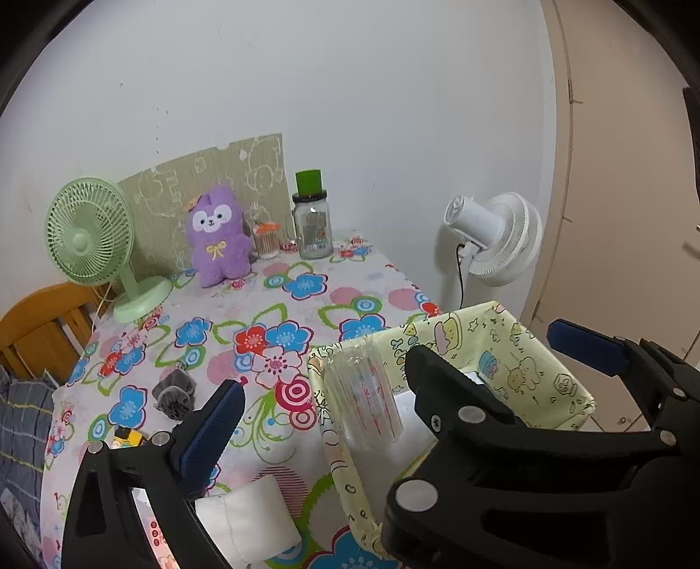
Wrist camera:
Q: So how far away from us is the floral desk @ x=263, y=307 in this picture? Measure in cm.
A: Approx. 44 cm
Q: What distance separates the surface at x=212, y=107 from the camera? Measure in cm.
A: Approx. 42 cm
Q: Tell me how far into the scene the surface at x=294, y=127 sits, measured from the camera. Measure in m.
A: Approx. 0.52 m
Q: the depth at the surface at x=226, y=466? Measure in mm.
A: Approx. 217 mm
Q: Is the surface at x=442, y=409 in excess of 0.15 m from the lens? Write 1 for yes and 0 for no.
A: 0
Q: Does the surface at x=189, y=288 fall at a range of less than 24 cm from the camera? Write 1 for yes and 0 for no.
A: 0
